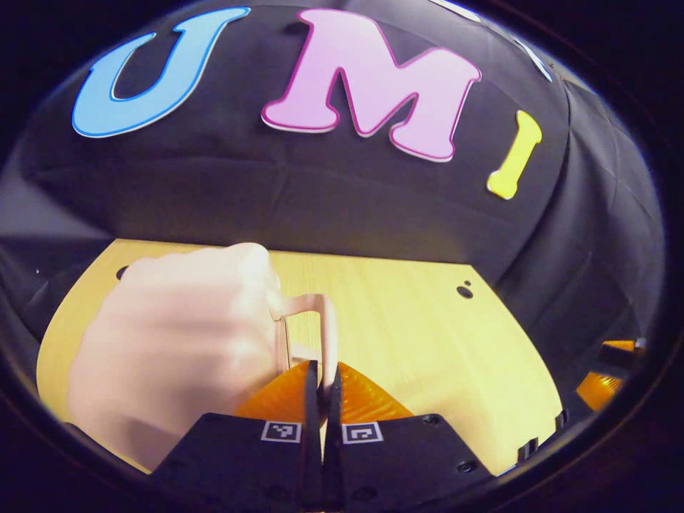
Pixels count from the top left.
In this picture, how far from the camera is the surface at 398,187 in inches?
Its depth is about 16.0 in.
How far back from the lens is the surface at 237,353 in inches?
That's 5.5 in.
In the actual world, the surface at 291,227 is how far from the surface at 323,197 in inches?
roughly 3.9 in
How far is the surface at 432,370 to the surface at 398,187 in inches?
About 16.4 in apart.
The surface at 219,387 or the surface at 432,370, which one's closer?
That's the surface at 219,387.
How far is the surface at 323,197 from where the picture was taken in inches?
About 15.6 in from the camera.
is the surface at 213,415 nearer to camera compared to the surface at 291,227
Return a boolean.
true
